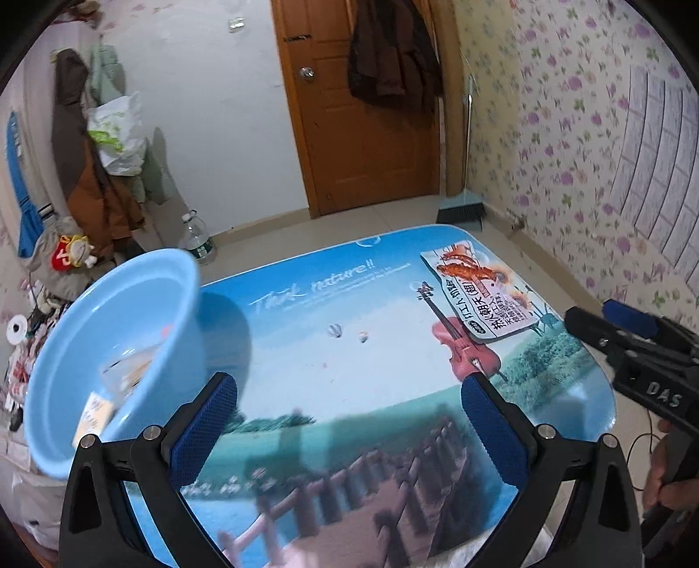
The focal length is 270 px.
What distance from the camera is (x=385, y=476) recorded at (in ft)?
0.489

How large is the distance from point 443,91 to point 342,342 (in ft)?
5.372

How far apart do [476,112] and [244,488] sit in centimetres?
169.3

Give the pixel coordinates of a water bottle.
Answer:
[196,238]

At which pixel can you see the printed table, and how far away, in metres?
(349, 349), 0.234 metres

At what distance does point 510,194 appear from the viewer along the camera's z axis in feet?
3.779

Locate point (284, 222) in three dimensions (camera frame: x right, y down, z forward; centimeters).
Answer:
(-39.7, -45.2, 157.4)

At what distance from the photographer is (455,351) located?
21.7cm

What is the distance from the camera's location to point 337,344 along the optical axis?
241 millimetres

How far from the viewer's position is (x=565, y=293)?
92.5cm

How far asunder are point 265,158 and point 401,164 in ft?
2.700

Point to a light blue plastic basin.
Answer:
[117,331]

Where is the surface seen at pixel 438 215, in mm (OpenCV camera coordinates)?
(494, -444, 1377)

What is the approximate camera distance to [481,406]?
3.42 inches

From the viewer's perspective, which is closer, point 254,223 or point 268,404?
point 268,404

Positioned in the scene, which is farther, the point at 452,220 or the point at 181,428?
the point at 452,220

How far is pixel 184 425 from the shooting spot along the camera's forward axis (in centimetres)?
6.8

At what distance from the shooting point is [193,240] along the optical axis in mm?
1355

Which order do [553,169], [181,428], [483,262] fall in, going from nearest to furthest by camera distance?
1. [181,428]
2. [483,262]
3. [553,169]

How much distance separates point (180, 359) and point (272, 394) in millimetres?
84

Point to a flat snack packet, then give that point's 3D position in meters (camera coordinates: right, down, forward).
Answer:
[480, 297], at (0.135, 0.002, 0.252)
